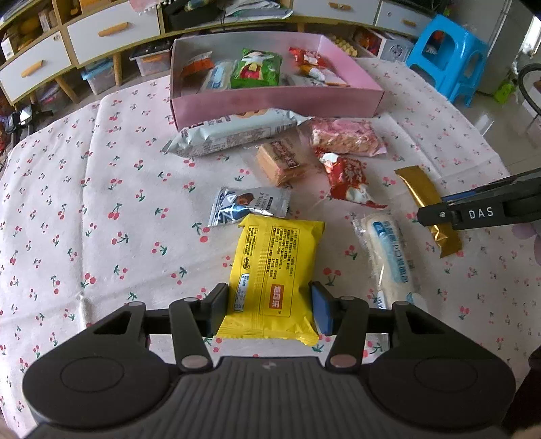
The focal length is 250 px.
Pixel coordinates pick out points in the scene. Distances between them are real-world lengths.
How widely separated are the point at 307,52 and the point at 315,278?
340 millimetres

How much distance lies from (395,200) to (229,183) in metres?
0.161

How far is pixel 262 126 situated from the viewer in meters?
0.218

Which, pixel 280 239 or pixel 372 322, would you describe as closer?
pixel 372 322

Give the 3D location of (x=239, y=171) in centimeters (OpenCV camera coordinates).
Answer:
(-2.6, -5.2, 22.2)

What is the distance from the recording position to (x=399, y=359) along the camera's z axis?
0.056m

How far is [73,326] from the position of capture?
0.484 feet

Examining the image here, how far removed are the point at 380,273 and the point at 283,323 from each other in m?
0.087

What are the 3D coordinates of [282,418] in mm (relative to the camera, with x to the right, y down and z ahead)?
(3, 39, 41)

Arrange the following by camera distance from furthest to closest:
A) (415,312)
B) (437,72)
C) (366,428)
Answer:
(437,72) → (415,312) → (366,428)

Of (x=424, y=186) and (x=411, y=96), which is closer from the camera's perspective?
(x=424, y=186)

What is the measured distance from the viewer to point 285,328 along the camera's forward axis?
136 millimetres

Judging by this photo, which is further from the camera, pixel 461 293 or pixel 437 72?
pixel 437 72

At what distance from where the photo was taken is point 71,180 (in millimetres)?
211

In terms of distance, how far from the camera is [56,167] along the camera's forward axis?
0.219 metres

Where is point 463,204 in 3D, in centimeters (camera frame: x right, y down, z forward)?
(12.8, -1.6, 12.8)

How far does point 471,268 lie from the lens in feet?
0.641

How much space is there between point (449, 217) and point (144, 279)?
233 mm

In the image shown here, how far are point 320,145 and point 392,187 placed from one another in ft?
0.282

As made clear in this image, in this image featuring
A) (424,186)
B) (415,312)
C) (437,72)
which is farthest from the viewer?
(437,72)

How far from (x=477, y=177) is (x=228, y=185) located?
1.110 ft

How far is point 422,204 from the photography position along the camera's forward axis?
21.0cm

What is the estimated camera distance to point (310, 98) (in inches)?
9.62
